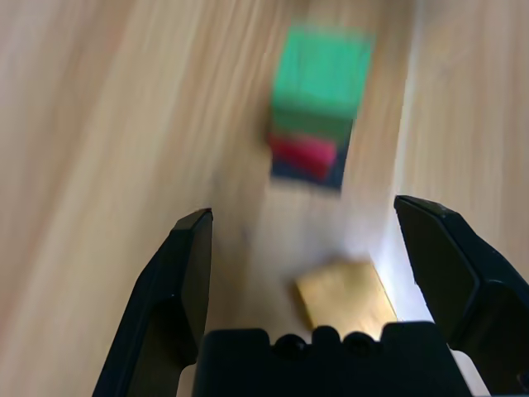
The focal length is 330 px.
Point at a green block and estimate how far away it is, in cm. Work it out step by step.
Position in the image: (324, 65)
Opposite edges: (309, 134), (330, 33)
Apparent size = √((330 − 309)² + (134 − 33)²) = 103 px
Actual size ≈ 5.2 cm
Distance from the camera = focal length × actual size / apparent size = 330 × 5.2 / 103 = 16.7 cm
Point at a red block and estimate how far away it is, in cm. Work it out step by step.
Position in the image: (309, 153)
Opposite edges: (271, 133), (332, 164)
Apparent size = √((332 − 271)² + (164 − 133)²) = 68 px
Actual size ≈ 4.2 cm
Distance from the camera = focal length × actual size / apparent size = 330 × 4.2 / 68 = 20.4 cm
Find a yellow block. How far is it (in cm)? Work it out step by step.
Position in the image: (344, 297)
Opposite edges: (309, 320), (383, 288)
Apparent size = √((383 − 309)² + (320 − 288)²) = 81 px
Actual size ≈ 4.2 cm
Distance from the camera = focal length × actual size / apparent size = 330 × 4.2 / 81 = 17.1 cm
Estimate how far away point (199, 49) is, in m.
0.243
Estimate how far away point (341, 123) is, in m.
0.169
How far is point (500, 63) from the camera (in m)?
0.231
